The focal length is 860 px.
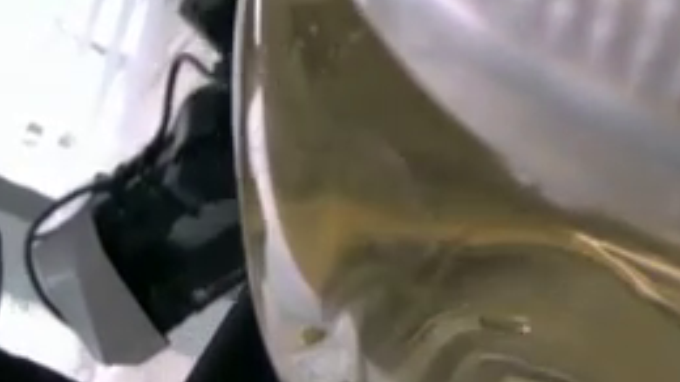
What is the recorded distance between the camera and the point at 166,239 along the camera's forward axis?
21.80 inches

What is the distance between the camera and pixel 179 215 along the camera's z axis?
54.7 centimetres

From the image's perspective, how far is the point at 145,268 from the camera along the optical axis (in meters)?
0.559

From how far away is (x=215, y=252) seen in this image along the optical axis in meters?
0.562
